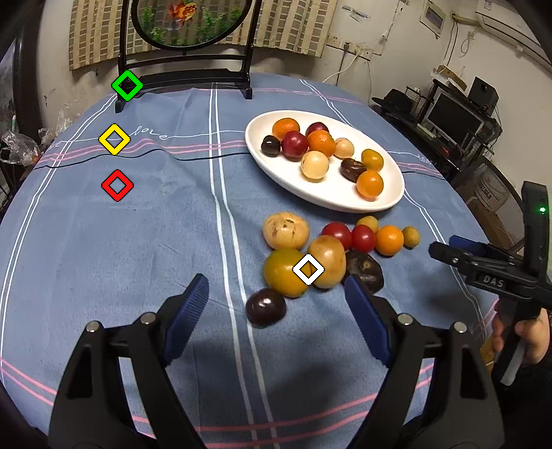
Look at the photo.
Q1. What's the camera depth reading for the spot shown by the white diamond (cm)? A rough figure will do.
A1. I'd say 16 centimeters.

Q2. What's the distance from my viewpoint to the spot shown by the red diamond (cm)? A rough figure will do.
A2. It's 21 centimeters away.

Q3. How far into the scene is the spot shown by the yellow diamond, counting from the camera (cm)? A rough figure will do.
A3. 27 centimeters, roughly.

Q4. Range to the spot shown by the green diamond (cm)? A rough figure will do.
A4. The depth is 36 centimeters.

